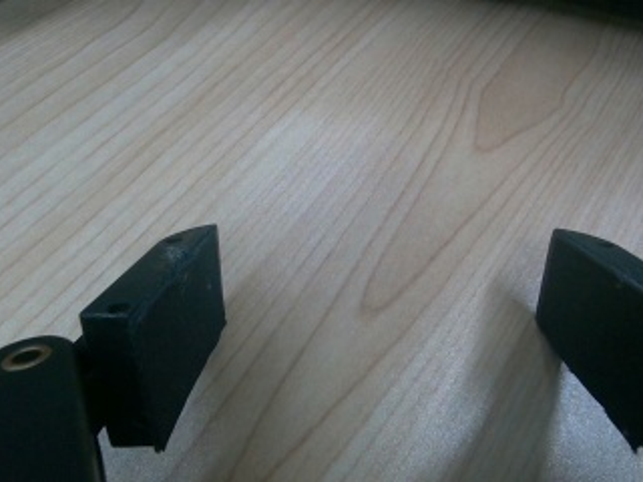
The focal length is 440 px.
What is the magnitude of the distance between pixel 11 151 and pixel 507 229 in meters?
0.140

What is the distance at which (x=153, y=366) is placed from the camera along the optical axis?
0.066 metres

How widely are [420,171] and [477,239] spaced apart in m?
0.025

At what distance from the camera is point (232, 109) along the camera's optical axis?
13.3cm

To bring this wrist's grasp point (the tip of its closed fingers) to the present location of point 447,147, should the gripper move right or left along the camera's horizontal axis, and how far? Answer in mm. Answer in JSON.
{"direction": "right", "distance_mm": 21}

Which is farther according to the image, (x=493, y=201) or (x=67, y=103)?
(x=67, y=103)

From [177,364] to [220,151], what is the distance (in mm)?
70

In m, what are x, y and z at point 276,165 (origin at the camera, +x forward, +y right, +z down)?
(0.123, -0.012, -0.021)

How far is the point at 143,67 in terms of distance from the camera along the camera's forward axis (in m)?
0.143

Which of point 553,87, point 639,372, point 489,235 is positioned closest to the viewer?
point 639,372

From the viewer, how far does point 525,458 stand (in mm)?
87

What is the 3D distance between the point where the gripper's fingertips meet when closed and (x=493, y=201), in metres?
0.037

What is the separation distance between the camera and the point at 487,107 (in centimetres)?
13.1

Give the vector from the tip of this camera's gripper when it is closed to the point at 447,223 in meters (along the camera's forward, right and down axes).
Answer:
(0.000, 0.018, -0.012)

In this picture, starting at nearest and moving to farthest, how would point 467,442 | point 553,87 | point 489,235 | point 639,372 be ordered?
point 639,372, point 467,442, point 489,235, point 553,87

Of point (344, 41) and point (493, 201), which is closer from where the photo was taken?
point (493, 201)

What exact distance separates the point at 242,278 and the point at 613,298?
78mm

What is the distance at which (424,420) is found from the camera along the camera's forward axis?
92mm

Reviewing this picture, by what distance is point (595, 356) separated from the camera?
7.3 cm

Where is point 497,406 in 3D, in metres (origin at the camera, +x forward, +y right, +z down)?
(0.092, 0.038, 0.036)

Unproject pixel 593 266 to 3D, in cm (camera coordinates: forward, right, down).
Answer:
(7.3, 4.7, 0.4)

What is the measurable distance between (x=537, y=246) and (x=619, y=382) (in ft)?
0.157

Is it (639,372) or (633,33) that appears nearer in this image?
(639,372)

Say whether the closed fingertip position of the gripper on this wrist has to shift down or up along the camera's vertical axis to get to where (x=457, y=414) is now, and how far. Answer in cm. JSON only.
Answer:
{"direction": "down", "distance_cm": 3.0}

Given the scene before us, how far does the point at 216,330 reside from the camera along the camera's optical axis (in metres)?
0.098

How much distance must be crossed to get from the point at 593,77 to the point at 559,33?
0.073 ft

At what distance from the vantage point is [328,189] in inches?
4.68
